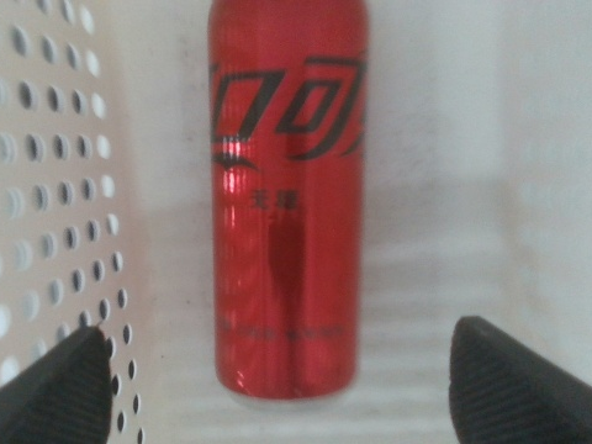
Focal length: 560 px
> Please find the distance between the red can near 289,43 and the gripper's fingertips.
9.9 cm.
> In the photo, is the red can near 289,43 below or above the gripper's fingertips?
Above.
